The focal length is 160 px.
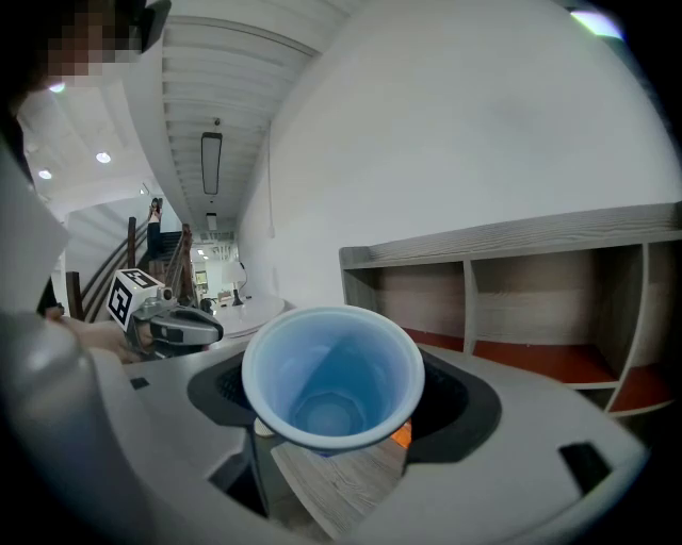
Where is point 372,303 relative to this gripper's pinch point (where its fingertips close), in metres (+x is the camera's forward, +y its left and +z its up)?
(0.426, -0.115, -0.069)

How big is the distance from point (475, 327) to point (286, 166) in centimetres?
135.3

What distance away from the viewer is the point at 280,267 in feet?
4.097

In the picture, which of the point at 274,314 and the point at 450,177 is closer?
the point at 450,177

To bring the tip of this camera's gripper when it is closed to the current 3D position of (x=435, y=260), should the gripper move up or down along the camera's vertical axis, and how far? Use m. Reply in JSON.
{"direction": "up", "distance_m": 0.067}

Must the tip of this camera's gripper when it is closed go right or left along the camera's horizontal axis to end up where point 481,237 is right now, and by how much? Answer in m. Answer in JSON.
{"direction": "right", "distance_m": 0.310}

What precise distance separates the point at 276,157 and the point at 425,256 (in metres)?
1.459

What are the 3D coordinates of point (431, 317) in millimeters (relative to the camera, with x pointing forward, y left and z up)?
(401, -250, -138)

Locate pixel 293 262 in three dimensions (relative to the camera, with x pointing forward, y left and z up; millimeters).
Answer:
(1049, 315, 39)

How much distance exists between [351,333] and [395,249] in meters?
0.405

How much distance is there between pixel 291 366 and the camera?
0.086 metres

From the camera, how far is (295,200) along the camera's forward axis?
95.1cm

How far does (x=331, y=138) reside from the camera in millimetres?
633

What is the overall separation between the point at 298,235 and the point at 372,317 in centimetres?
93.2

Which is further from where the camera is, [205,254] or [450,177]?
[205,254]

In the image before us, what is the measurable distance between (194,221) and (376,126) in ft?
15.884

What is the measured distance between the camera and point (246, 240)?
241.3cm

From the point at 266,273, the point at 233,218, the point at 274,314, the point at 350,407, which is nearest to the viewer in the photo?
the point at 350,407

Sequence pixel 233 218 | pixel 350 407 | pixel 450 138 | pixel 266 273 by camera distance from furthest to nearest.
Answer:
1. pixel 233 218
2. pixel 266 273
3. pixel 450 138
4. pixel 350 407

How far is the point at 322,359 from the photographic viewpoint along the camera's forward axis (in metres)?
0.096

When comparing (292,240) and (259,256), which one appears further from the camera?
(259,256)

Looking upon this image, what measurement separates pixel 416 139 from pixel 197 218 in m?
4.765

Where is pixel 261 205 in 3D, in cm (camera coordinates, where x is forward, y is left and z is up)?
(158.2, 85.8, 67.7)

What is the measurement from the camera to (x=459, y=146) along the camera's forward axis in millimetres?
281

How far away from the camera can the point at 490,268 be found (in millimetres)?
274

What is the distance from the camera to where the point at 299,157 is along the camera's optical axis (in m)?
0.870

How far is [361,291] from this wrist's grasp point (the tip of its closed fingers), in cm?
40.4
